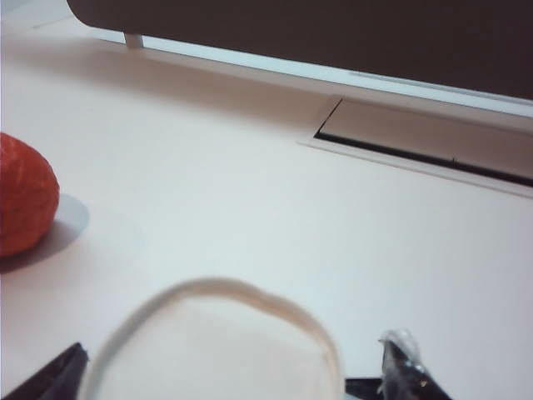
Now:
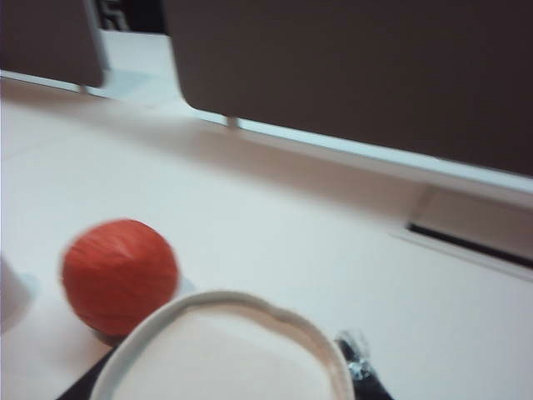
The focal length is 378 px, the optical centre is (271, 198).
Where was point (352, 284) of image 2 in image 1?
[259, 191]
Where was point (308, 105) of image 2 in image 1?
[214, 14]
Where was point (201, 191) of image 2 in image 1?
[98, 112]
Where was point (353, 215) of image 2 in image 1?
[263, 128]
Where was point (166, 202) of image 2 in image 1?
[55, 125]
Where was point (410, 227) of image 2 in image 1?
[316, 135]
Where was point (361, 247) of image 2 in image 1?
[270, 157]
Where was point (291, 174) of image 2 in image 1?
[199, 92]
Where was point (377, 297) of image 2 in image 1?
[283, 200]
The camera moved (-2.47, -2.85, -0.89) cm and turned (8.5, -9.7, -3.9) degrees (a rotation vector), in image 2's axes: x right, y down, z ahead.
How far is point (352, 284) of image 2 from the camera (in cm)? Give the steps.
Same point in image 1: (259, 191)
Lens distortion: small
Without the rotation = (259, 191) rotated by (-8.5, 9.7, 3.9) degrees = (322, 249)
Shift in y = 249 − 284 = -35 px
Pixels from centre = 249 − 198 = 51 px
Depth = (focal length × move down − pixels from centre × move ahead) ÷ shift = (378 × (-2.85) − 51 × (-0.89)) ÷ (-35) = (-1077.3 − (-45.39)) ÷ (-35) = -1031.91 ÷ (-35) = 29.5 cm
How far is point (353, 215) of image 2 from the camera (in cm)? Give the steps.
Same point in image 1: (263, 128)
Lens distortion: small
Without the rotation = (263, 128) rotated by (-8.5, 9.7, 3.9) degrees = (330, 186)
Shift in y = 186 − 215 = -29 px
Pixels from centre = 186 − 198 = -12 px
Depth = (focal length × move down − pixels from centre × move ahead) ÷ shift = (378 × (-2.85) − (-12) × (-0.89)) ÷ (-29) = (-1077.3 − 10.68) ÷ (-29) = -1087.98 ÷ (-29) = 37.5 cm
